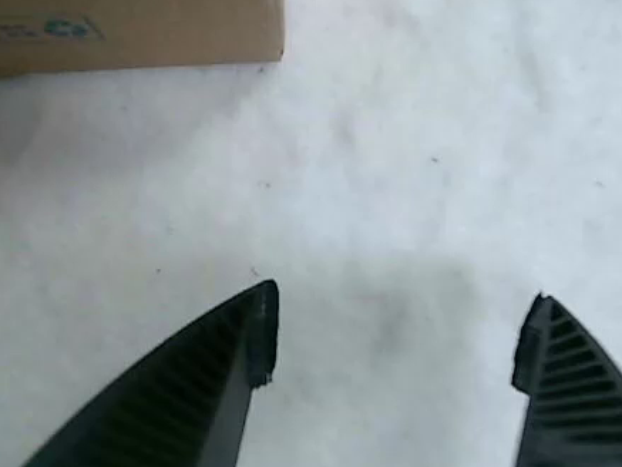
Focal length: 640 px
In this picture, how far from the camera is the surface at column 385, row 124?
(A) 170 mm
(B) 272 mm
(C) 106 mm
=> A
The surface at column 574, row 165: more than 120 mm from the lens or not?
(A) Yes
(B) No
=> A
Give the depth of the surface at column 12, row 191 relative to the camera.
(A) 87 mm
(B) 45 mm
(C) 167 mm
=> C
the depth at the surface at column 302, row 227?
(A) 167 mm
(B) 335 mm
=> A
